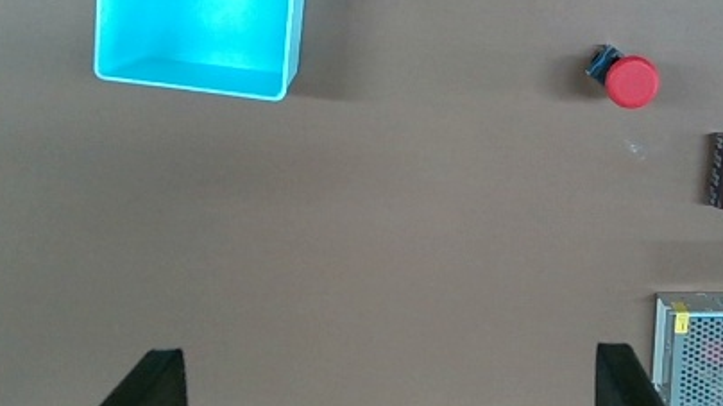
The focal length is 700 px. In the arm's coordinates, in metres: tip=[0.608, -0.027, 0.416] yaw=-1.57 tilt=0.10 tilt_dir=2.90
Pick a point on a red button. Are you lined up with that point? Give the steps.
Red button: at (630, 81)
Going straight down, the gripper lands at: (438, 81)
Gap right in the image ≈ 0.142 m
Gap up in the image ≈ 0.009 m
Image right, in the arm's axes = (cos(yaw), sin(yaw)) = (cos(-1.57), sin(-1.57)) = (0.001, -1.000)
Image up, in the arm's axes = (-sin(yaw), cos(yaw)) = (1.000, 0.001)
Move = gap right × image right + gap up × image up = 0.142 × (0.001, -1.000) + 0.009 × (1.000, 0.001) = (0.009, -0.142) m
Target = tip + move = (0.608, -0.027) + (0.009, -0.142) = (0.617, -0.169) m
Length of the move = √(0.009² + (-0.142)²) = 0.142 m
Lined up (within 0.02 m)? 0.142 ≥ 0.02, so no
